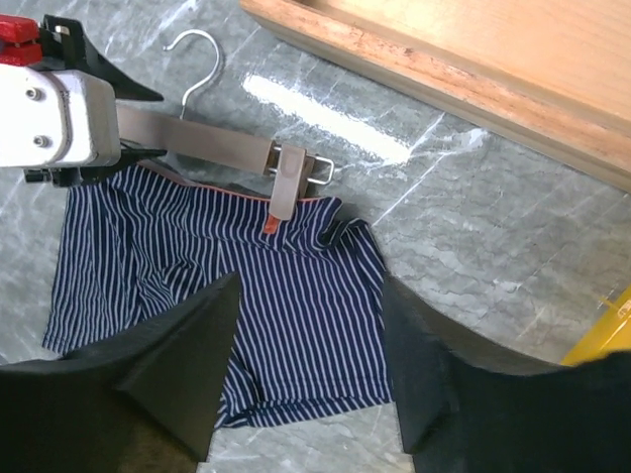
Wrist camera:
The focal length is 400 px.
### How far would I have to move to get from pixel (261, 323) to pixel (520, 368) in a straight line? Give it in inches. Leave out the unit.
11.3

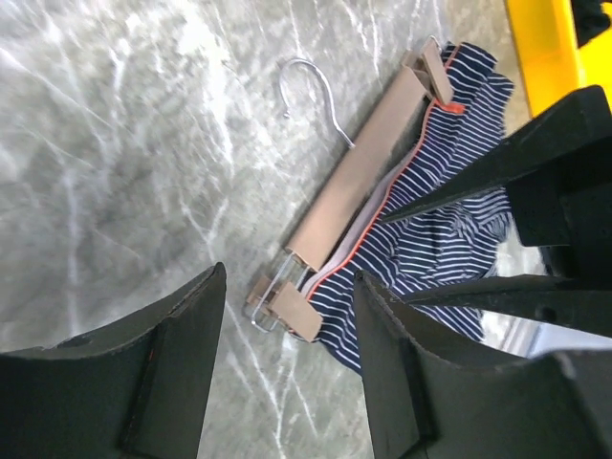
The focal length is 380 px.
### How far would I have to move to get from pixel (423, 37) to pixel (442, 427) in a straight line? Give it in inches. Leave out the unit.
14.5

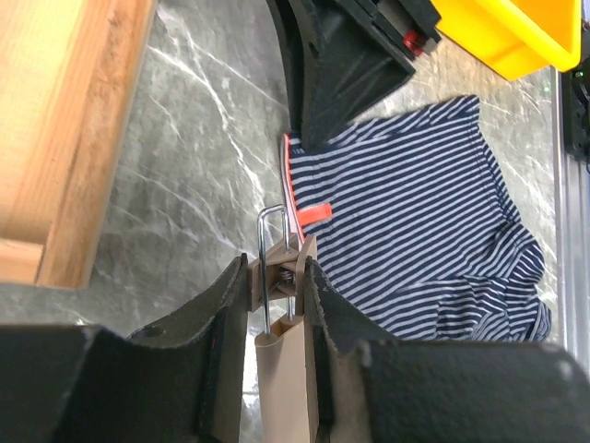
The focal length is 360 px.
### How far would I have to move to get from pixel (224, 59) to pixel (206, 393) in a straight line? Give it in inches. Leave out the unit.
9.2

